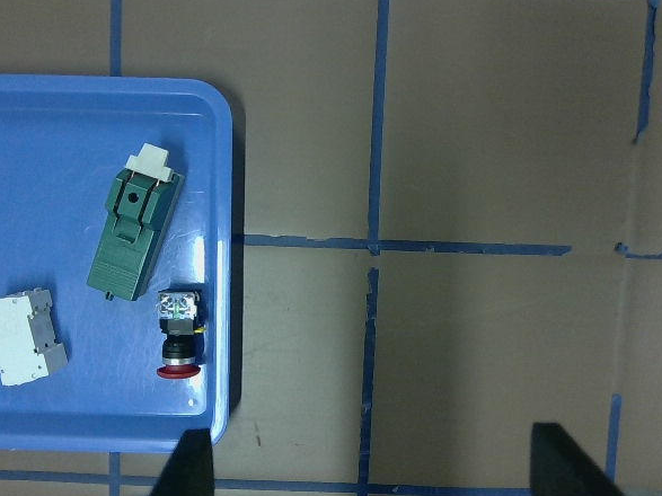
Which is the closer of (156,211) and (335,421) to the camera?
(156,211)

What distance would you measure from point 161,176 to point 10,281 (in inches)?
7.30

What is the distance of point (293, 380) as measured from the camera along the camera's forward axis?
1.640 feet

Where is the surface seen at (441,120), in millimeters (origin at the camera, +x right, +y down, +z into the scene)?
(102, -118, 483)

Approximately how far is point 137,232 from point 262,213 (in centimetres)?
11.1

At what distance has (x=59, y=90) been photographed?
1.474 feet

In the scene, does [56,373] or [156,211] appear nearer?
[156,211]

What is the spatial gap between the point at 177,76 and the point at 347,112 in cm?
15.8

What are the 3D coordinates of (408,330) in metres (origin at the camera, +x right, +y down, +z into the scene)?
(0.074, 0.079, 0.498)

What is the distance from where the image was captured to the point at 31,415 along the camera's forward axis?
494 millimetres

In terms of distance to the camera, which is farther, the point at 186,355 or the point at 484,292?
the point at 484,292

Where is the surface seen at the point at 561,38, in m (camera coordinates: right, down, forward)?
(0.210, -0.191, 0.479)

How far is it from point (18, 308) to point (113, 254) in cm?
9.5

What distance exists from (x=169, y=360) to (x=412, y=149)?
0.291 meters

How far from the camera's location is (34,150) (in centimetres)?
47.6

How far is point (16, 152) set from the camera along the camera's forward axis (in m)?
0.476

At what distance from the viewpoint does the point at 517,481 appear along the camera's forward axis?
513 millimetres

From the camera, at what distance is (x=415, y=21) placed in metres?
0.475

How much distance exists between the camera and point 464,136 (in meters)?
0.484

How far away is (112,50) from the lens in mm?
471

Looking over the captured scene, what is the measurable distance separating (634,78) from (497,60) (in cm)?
12.8
